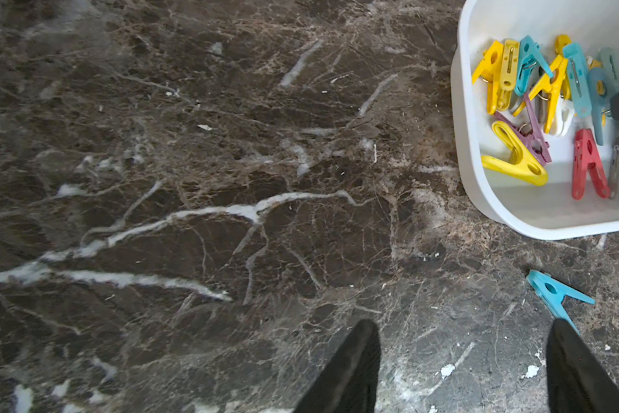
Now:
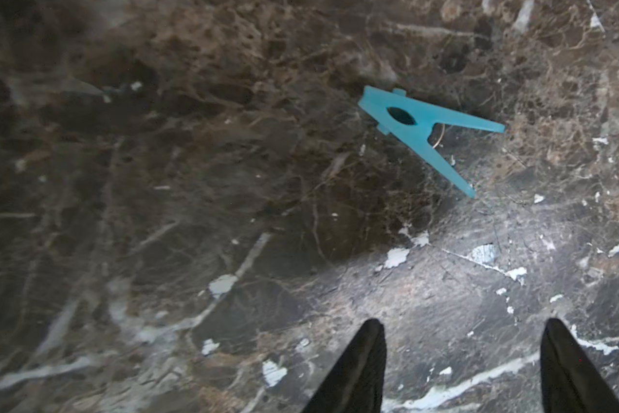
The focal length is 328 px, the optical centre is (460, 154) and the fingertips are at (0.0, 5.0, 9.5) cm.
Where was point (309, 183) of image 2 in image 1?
[497, 316]
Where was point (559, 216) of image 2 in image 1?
[618, 362]
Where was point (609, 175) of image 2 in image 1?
out of view
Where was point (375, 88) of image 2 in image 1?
[535, 270]
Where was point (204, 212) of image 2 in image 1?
[448, 324]
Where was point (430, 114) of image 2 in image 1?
[562, 288]
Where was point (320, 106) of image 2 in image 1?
[508, 275]
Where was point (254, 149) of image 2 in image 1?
[476, 293]
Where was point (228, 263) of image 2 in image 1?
[452, 357]
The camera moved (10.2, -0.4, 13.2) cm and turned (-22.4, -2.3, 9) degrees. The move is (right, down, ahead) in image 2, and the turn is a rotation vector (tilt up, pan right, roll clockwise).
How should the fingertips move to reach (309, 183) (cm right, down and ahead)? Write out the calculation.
In image 1: (497, 316)
Lens distortion: small
With the camera's turn undone = (497, 316) rotated by (22.4, 2.3, -9) degrees = (519, 169)
Shift in x = 519 - 309 = 210 px
Pixels from centre = 519 - 460 = 59 px
Depth = (focal length · move right - pixels from centre · move ahead) / shift = (328 · 10.2 - 59 · 13.2) / 210 = (3345.6 - 778.8) / 210 = 2566.8 / 210 = 12.2 cm
Right of the camera = (x - centre x) · depth / focal length = (309 - 460) · 12.2 / 328 = -5.6 cm
Down from the camera = (y - centre y) · depth / focal length = (183 - 154) · 12.2 / 328 = 1.1 cm
Offset = (right, down, depth) - fingertips = (-5.6, 1.1, 12.2) - (0.0, 5.0, 9.5) = (-5.6, -3.9, 2.7) cm
If I closed now, would that point be between the fingertips? no
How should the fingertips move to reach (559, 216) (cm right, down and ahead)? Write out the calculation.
In image 1: (618, 362)
Lens distortion: small
With the camera's turn undone = (618, 362) rotated by (22.4, 2.3, -9) degrees = (630, 191)
Shift in x = 630 - 559 = 71 px
Pixels from centre = 630 - 460 = 170 px
Depth = (focal length · move right - pixels from centre · move ahead) / shift = (328 · 10.2 - 170 · 13.2) / 71 = (3345.6 - 2244) / 71 = 1101.6 / 71 = 15.5 cm
Right of the camera = (x - centre x) · depth / focal length = (559 - 460) · 15.5 / 328 = 4.7 cm
Down from the camera = (y - centre y) · depth / focal length = (216 - 154) · 15.5 / 328 = 2.9 cm
Offset = (right, down, depth) - fingertips = (4.7, 2.9, 15.5) - (0.0, 5.0, 9.5) = (4.7, -2.1, 6.0) cm
If I closed now, would that point be between the fingertips? no
